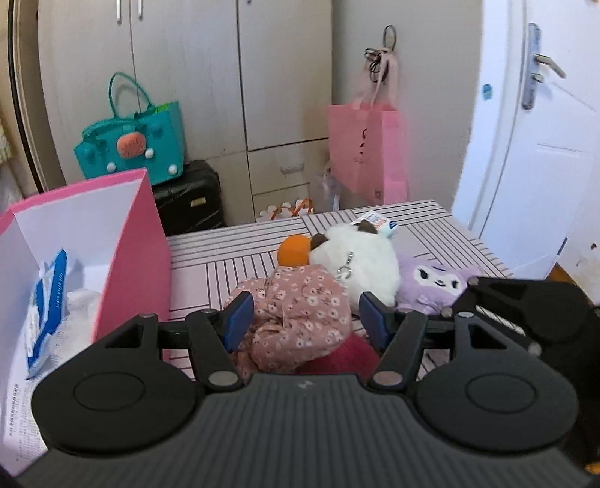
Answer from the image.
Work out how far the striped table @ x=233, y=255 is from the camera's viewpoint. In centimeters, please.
Around 30.4 centimeters
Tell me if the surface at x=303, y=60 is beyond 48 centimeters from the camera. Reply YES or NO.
YES
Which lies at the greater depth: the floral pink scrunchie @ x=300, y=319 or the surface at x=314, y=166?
The surface at x=314, y=166
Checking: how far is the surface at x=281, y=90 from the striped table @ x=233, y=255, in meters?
Around 0.802 meters
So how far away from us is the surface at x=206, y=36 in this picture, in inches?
Around 27.3 inches
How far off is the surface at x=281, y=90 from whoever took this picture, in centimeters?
Around 90.6 centimeters
